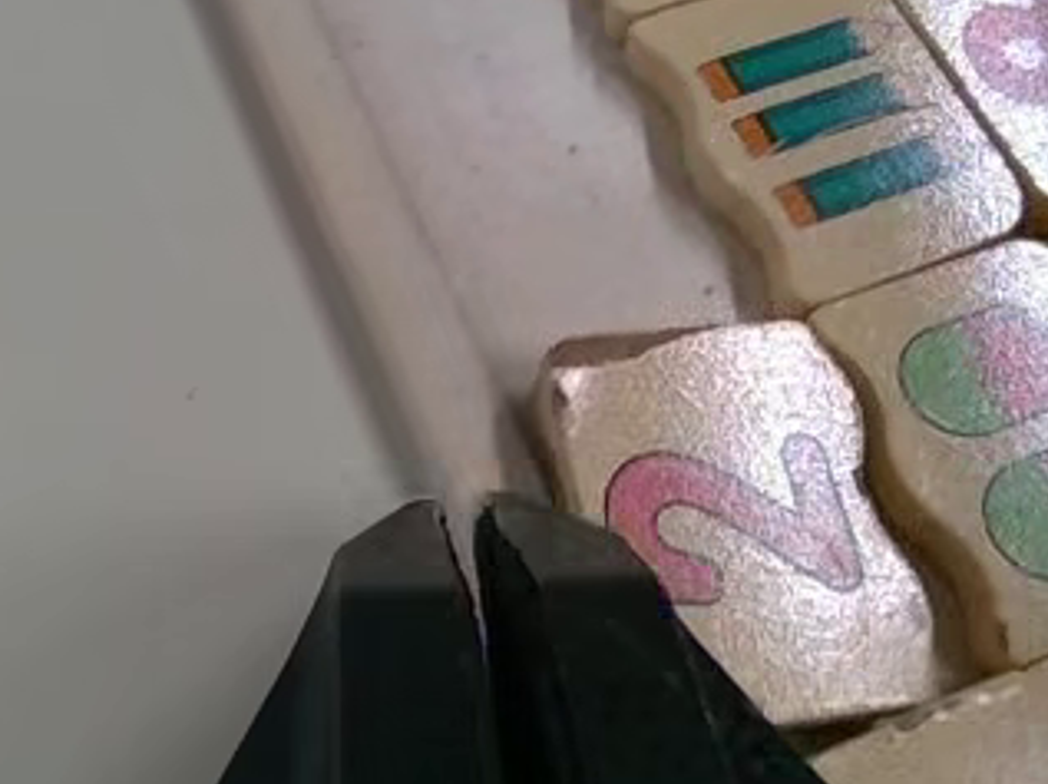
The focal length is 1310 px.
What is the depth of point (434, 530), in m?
0.10
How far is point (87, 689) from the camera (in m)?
0.11
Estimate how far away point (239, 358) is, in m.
0.12
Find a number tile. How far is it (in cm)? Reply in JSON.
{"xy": [712, 441], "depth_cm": 11.5}
